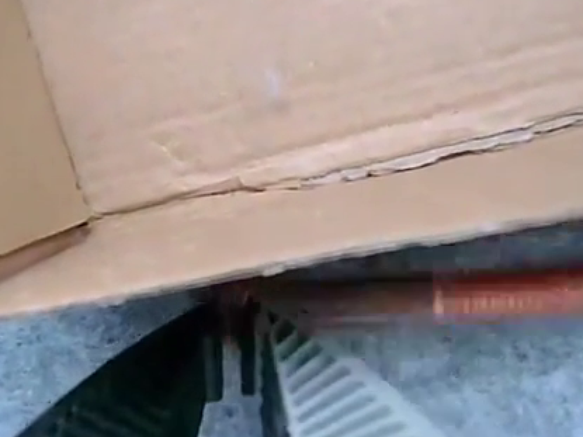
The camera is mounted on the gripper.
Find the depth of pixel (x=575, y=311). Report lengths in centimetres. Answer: About 11.6 centimetres
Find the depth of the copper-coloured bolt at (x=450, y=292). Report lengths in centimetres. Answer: About 11.6 centimetres
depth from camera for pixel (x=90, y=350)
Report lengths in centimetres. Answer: About 12.4 centimetres
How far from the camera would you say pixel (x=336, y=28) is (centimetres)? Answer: About 11.4 centimetres
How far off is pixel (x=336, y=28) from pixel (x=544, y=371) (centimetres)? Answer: About 7.6 centimetres
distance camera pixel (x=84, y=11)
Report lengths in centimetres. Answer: About 11.2 centimetres
